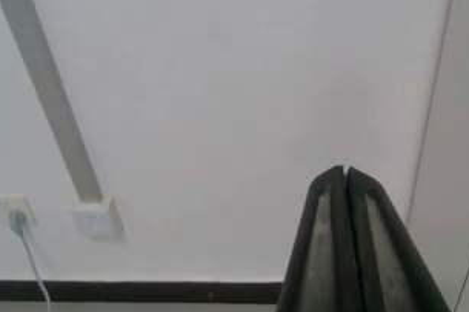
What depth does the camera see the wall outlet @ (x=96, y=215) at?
Roughly 29.2 in.
